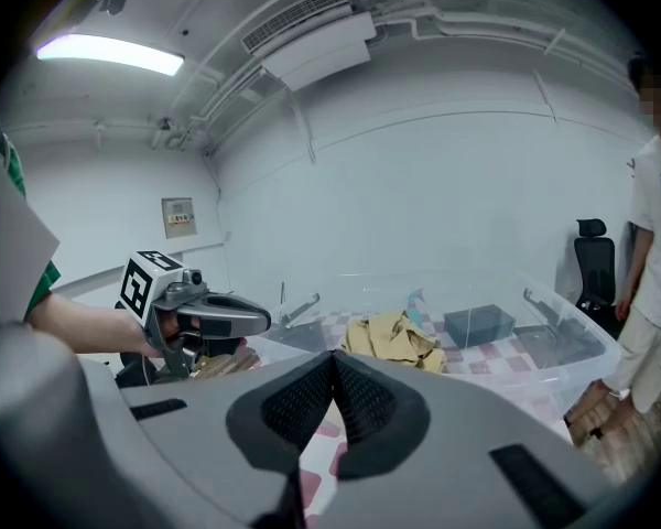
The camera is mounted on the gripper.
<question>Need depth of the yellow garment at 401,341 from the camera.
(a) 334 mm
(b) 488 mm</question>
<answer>(a)</answer>
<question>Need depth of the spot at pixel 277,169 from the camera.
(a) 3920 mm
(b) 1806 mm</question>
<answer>(b)</answer>
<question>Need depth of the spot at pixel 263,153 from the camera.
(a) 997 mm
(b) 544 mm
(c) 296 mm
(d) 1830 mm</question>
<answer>(d)</answer>
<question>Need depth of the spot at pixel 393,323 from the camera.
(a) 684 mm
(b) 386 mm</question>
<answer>(b)</answer>
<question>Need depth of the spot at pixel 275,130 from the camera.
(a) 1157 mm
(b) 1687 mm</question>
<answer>(b)</answer>
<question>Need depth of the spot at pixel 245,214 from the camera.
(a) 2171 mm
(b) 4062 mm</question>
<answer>(a)</answer>
